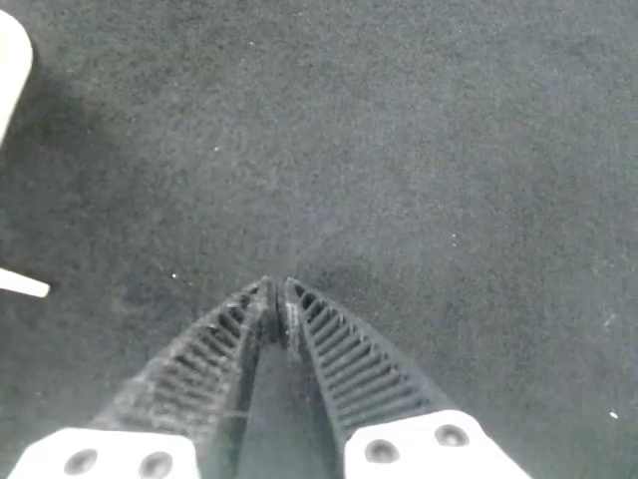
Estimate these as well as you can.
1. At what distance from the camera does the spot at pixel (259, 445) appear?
That's 0.13 m.
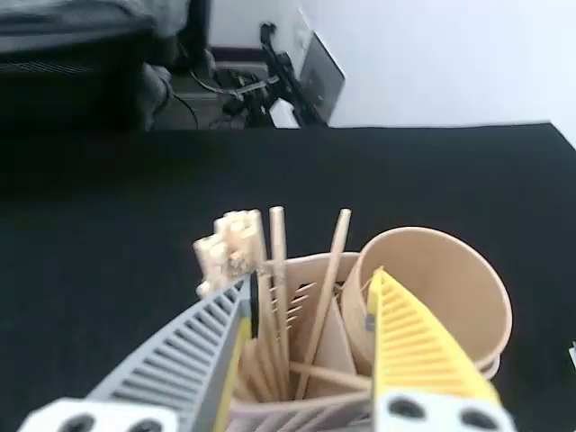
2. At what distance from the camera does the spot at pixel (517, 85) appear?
That's 0.73 m.
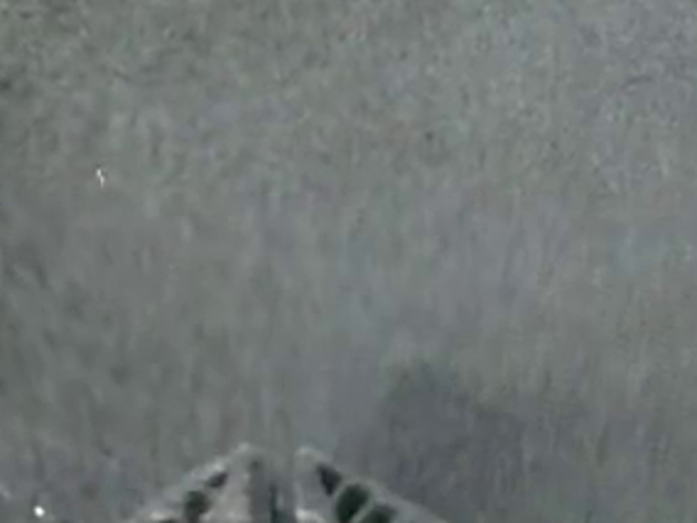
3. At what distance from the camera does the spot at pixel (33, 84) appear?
That's 0.15 m.
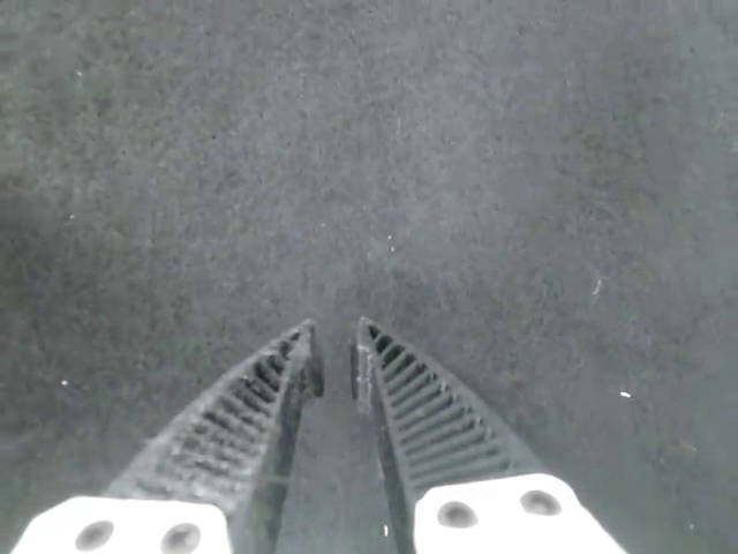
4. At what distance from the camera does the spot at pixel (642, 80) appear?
That's 0.16 m.
